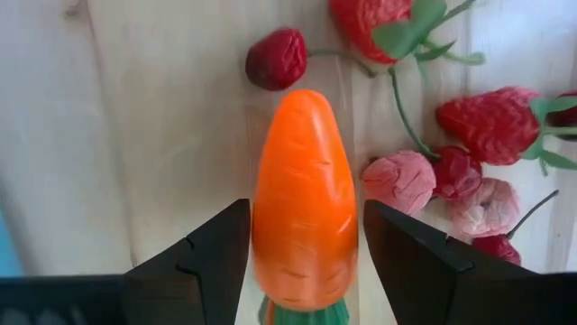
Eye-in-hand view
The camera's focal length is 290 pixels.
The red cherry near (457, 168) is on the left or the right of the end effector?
Right
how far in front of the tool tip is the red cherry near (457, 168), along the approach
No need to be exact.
1 centimetre
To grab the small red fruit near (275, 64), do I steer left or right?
Left
